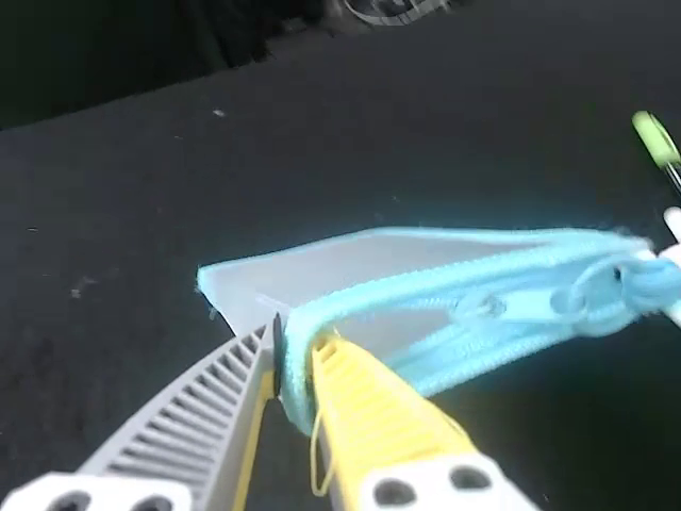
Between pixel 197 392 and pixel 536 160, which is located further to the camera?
pixel 536 160

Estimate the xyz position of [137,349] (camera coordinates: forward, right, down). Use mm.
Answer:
(340, -134, 70)

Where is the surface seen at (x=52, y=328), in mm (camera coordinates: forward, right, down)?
(360, -205, 58)

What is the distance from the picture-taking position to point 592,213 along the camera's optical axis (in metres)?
0.346

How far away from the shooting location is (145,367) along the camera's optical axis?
332 mm

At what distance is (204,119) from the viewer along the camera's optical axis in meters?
0.466

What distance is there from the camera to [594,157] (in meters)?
0.373

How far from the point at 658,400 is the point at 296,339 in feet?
0.835

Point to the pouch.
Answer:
(351, 267)

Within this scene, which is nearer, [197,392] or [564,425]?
[197,392]

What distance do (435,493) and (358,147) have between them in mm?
365

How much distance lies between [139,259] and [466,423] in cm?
26.8

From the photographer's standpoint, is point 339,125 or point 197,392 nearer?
point 197,392

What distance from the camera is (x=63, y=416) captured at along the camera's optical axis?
32.1cm

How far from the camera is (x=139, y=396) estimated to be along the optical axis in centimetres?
32.1

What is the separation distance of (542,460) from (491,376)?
2.03 inches

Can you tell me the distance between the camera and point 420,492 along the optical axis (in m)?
0.072

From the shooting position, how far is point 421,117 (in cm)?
42.3
